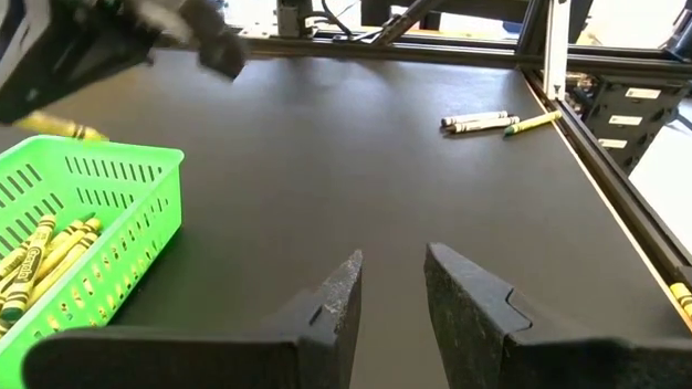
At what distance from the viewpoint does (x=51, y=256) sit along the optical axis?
222mm

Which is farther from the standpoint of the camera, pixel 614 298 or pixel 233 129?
pixel 233 129

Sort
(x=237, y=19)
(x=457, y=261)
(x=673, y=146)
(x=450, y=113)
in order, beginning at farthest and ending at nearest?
(x=673, y=146)
(x=237, y=19)
(x=450, y=113)
(x=457, y=261)

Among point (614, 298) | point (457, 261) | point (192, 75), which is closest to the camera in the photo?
point (457, 261)

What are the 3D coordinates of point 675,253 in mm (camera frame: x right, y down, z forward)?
(239, 43, 253)

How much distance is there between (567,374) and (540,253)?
0.238m

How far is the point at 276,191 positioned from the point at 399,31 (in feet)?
1.177

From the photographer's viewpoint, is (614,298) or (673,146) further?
(673,146)

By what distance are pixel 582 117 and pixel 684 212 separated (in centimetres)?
142.5

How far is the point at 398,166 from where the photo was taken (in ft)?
1.079

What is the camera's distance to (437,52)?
0.534 m

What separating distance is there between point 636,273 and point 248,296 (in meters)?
0.259

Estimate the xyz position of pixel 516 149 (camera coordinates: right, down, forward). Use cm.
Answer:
(17.1, -4.5, 35.5)

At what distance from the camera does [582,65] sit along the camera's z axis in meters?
0.525

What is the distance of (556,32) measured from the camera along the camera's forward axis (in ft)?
1.497

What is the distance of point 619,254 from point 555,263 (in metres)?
0.052

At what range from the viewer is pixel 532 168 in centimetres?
33.2

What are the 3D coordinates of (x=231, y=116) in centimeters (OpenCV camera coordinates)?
(-12.6, -8.6, 39.6)

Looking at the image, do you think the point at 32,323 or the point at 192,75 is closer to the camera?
the point at 32,323

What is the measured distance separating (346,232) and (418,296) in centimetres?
7.1

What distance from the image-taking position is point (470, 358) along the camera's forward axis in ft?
0.227

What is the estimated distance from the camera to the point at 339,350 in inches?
2.71

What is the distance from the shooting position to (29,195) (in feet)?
0.785
